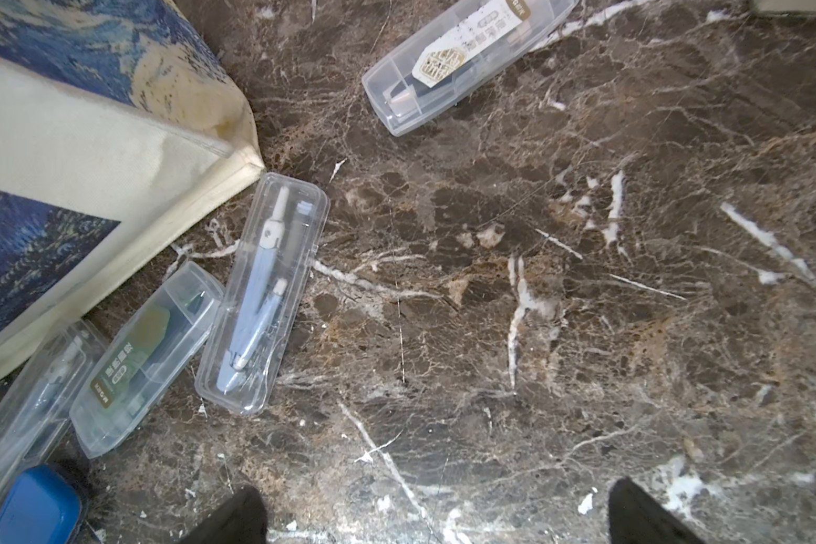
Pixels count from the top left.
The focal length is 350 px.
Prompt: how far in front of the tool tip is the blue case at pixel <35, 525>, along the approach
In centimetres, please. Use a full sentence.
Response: The axial distance from the jaws to the blue case at pixel <35, 525> is 8 cm.

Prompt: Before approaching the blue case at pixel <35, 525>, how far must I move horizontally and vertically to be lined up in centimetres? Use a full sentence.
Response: You point straight at the blue case at pixel <35, 525> after moving 26 cm left and 14 cm down.

